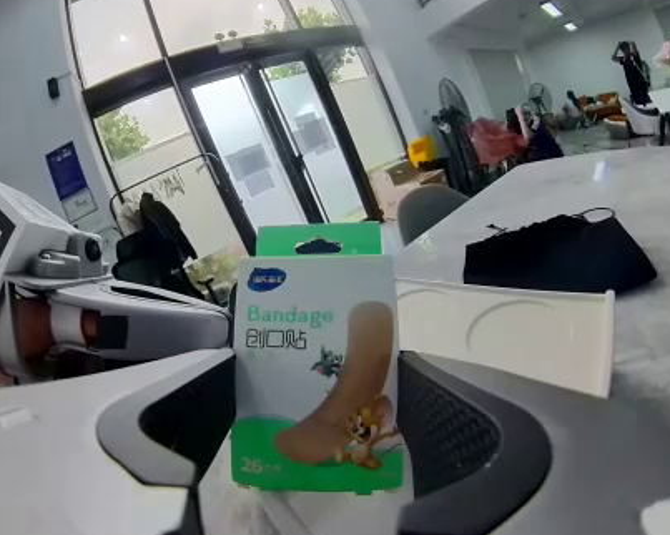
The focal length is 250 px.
Camera distance of the small package at column 315, row 353?
93 millimetres
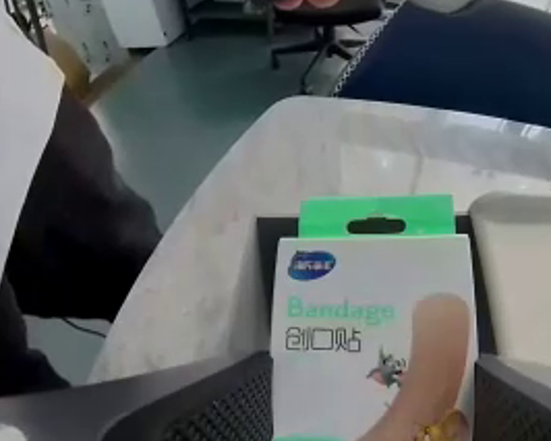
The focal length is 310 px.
Camera distance of the small pkg at column 371, row 361?
91 millimetres
